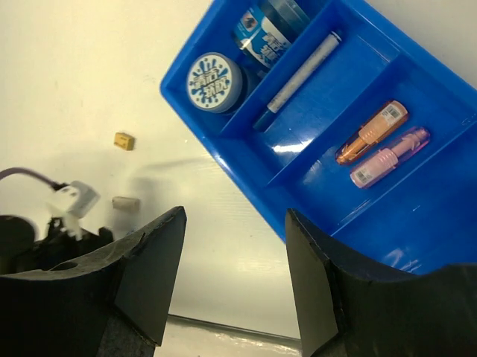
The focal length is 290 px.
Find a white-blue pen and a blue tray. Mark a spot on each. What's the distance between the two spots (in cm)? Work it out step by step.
White-blue pen: pixel (332, 41), depth ≈ 31.2 cm
Blue tray: pixel (413, 222), depth ≈ 30.5 cm
Difference in the image plane ≈ 21.1 cm
Depth difference = 31.2 - 30.5 = 0.7 cm
Distance = √(difference in the image plane² + depth difference²) = √(21.1² + 0.7²) = 21.1 cm
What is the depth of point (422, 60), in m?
0.222
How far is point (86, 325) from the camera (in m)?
0.061
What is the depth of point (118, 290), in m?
0.074
